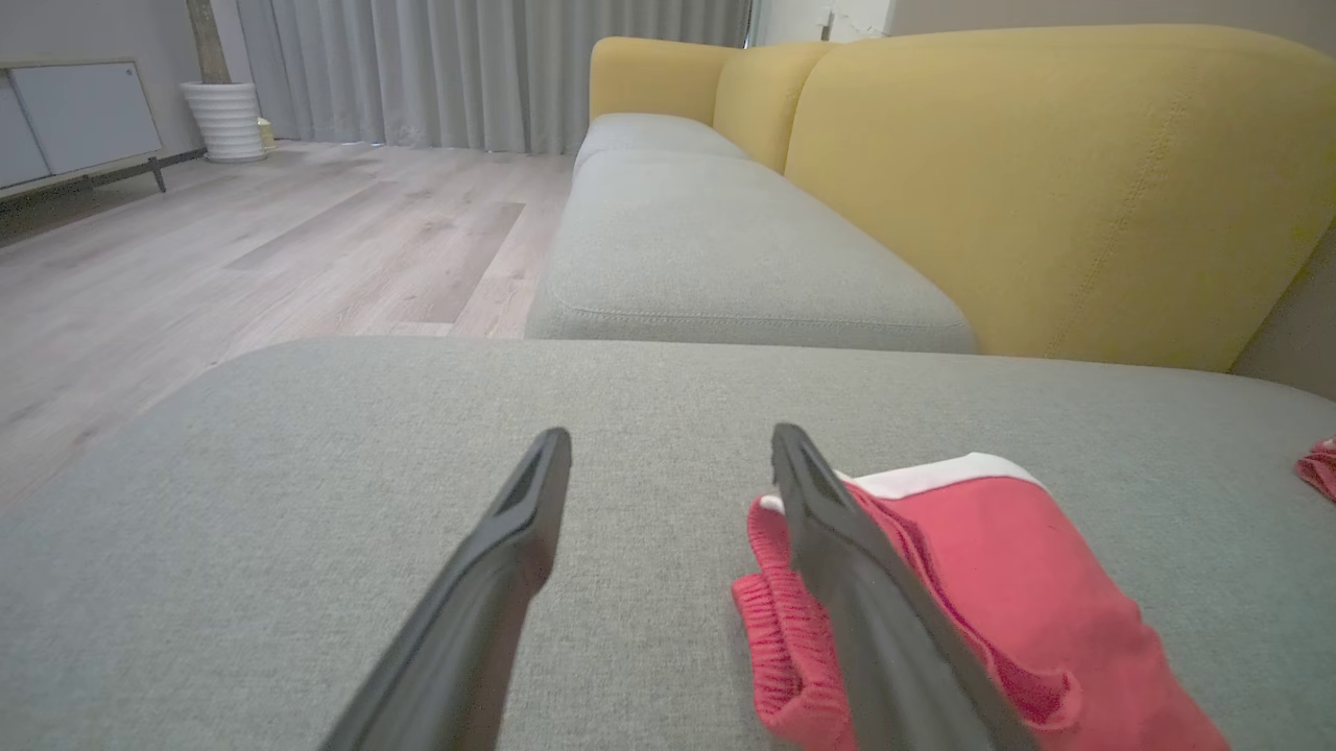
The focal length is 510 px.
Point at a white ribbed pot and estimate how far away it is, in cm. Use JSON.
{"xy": [224, 105], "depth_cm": 246.3}
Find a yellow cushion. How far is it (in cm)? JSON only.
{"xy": [1088, 168], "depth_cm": 53.7}
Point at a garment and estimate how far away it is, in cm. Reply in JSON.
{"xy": [976, 528], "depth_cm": 20.1}
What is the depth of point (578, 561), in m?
0.226
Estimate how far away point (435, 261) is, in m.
1.584
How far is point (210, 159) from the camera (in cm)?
257.5
